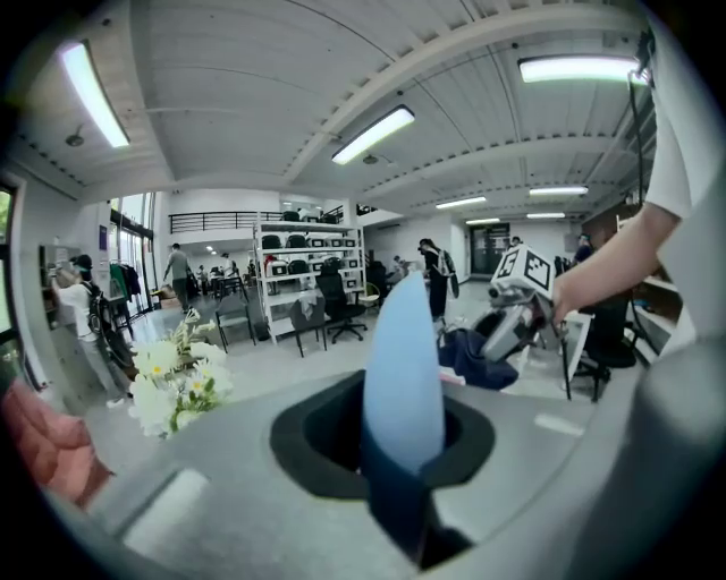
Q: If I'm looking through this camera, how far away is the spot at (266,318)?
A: approximately 8.1 feet
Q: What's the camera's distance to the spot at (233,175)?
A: approximately 6.7 feet
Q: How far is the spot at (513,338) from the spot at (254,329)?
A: approximately 9.8 feet
